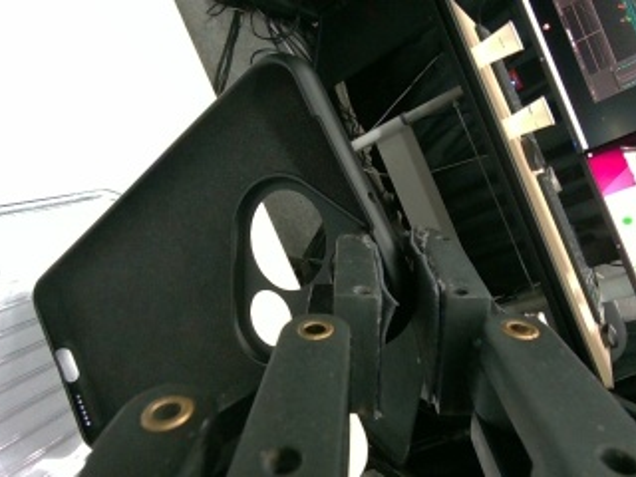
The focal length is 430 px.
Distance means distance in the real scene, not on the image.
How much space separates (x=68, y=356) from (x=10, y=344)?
23 mm

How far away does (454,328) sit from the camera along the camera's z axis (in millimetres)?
76

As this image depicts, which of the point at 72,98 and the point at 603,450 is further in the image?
the point at 72,98

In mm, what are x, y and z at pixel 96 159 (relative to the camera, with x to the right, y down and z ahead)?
(-123, -44, 251)

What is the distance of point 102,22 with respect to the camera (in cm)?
28.9

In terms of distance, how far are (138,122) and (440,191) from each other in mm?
1632

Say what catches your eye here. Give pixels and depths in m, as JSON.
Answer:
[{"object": "black phone case", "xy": [185, 259], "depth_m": 0.146}]

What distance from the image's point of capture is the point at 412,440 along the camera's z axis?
86.1cm

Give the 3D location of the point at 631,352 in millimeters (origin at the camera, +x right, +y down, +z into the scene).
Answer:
(1175, 430, 1511)

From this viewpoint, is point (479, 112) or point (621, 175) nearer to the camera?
point (479, 112)

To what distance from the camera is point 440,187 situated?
1.780 metres

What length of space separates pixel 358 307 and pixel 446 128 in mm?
1807

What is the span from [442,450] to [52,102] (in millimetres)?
929

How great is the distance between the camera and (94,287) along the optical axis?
0.580 ft

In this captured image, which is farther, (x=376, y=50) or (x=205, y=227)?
(x=376, y=50)

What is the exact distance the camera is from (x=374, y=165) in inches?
73.36

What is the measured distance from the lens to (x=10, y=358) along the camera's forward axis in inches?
7.40

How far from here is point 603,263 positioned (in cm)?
143.8
